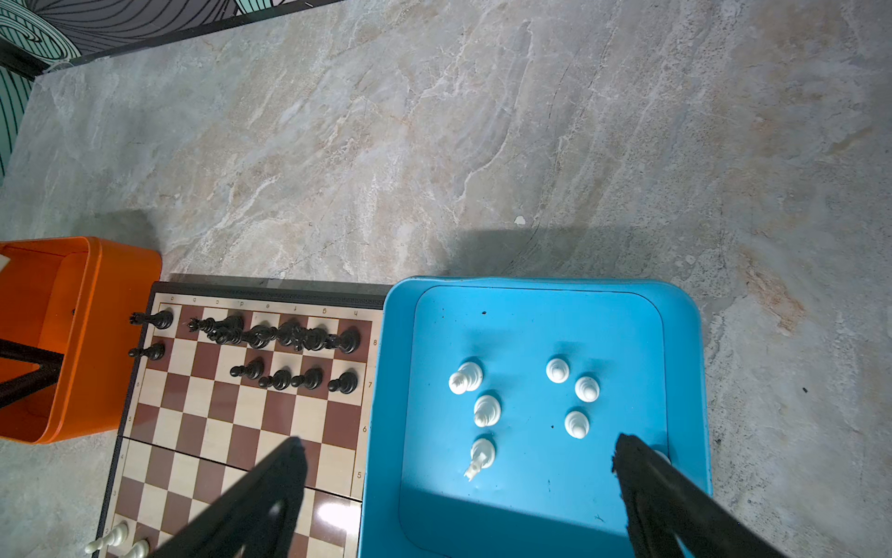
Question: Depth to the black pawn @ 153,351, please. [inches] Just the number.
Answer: 12.1

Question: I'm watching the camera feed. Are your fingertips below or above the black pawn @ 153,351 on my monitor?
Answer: below

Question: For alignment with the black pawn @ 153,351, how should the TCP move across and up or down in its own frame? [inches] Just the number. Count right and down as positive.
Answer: [-11.7, +4.5]

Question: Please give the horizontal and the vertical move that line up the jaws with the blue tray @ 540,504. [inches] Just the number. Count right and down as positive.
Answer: [+2.3, +5.6]

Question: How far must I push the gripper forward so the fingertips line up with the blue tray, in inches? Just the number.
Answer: 2.5

